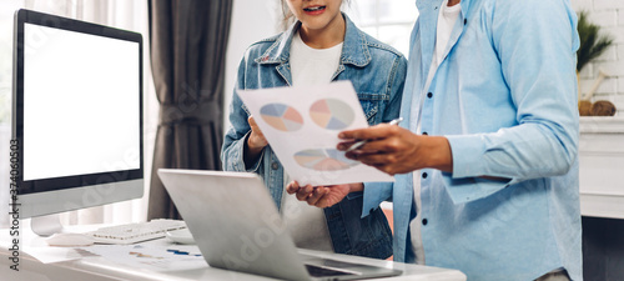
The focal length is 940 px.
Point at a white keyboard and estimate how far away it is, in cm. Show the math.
Pixel: (135, 231)
Edge pixels: (85, 234), (185, 225)
Apparent size = √((185 − 85)² + (234 − 225)²) = 100 px
Real size ≈ 22.5 cm
Depth = focal length × real size ÷ apparent size = 940 × 22.5 ÷ 100 = 211.5 cm
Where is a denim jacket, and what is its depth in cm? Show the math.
Pixel: (373, 98)
Edge pixels: (298, 23), (351, 252)
Apparent size = √((351 − 298)² + (252 − 23)²) = 235 px
Real size ≈ 54.7 cm
Depth = focal length × real size ÷ apparent size = 940 × 54.7 ÷ 235 = 218.8 cm
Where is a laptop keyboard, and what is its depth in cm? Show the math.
Pixel: (323, 271)
Edge pixels: (306, 267), (352, 274)
Apparent size = √((352 − 306)² + (274 − 267)²) = 47 px
Real size ≈ 8.2 cm
Depth = focal length × real size ÷ apparent size = 940 × 8.2 ÷ 47 = 164.0 cm
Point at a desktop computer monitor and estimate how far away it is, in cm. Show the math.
Pixel: (75, 115)
Edge pixels: (70, 20), (80, 207)
Apparent size = √((80 − 70)² + (207 − 20)²) = 187 px
Real size ≈ 43.1 cm
Depth = focal length × real size ÷ apparent size = 940 × 43.1 ÷ 187 = 216.7 cm
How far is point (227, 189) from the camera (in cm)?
159.9
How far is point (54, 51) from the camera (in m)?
2.112
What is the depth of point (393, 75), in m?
2.167
